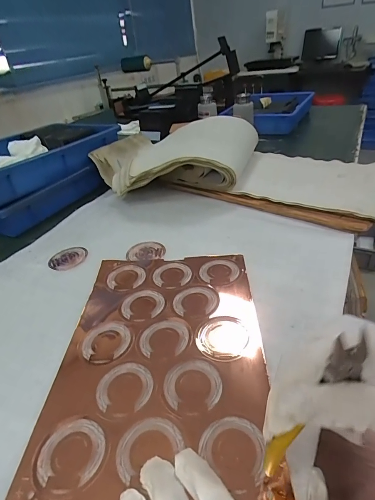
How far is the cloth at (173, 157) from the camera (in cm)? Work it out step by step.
Opposite edges: (89, 155), (255, 149)
Real span ~ 37.4 cm
Span in pixels = sqrt((255 - 89)**2 + (155 - 149)**2) = 166 px
Focal length ~ 310 px
Depth = focal length * real span / span in pixels = 310 * 37.4 / 166 = 69.8 cm
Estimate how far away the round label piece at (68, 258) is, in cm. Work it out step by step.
Opposite edges: (48, 266), (87, 251)
Real span ~ 6.8 cm
Span in pixels = sqrt((87 - 48)**2 + (266 - 251)**2) = 42 px
Depth = focal length * real span / span in pixels = 310 * 6.8 / 42 = 50.2 cm
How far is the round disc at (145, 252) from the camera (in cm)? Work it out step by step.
Opposite edges: (125, 254), (165, 250)
Real span ~ 6.4 cm
Span in pixels = sqrt((165 - 125)**2 + (254 - 250)**2) = 40 px
Depth = focal length * real span / span in pixels = 310 * 6.4 / 40 = 49.6 cm
